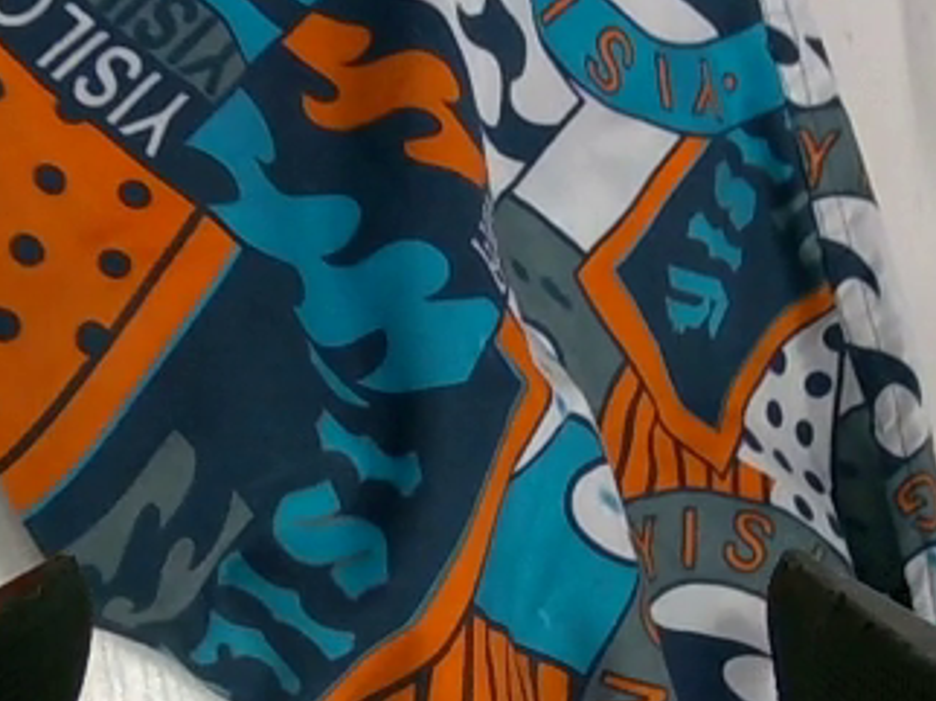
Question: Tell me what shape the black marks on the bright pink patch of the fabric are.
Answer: The patch with dark marks at the left is orange rather than pink, and its marks are roundish dots.

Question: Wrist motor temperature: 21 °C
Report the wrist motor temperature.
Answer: The wrist motor temperature is 21 °C.

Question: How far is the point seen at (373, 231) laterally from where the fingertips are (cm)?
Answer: left 1.1

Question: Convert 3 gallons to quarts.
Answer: 12 quarts

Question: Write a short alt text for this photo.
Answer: Close-up of rumpled fabric with a bold graphic print and lettering, with dark gripper tips at the lower corners.

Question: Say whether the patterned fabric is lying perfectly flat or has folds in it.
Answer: The fabric has folds and creases in it rather than lying perfectly flat.

